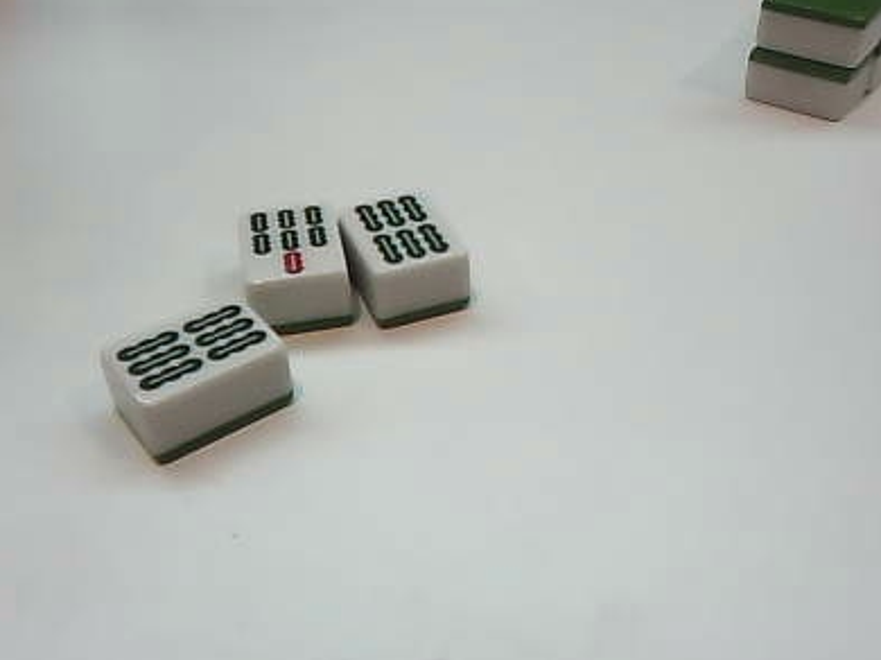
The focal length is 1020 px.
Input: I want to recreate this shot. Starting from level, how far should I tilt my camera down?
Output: 38 deg.
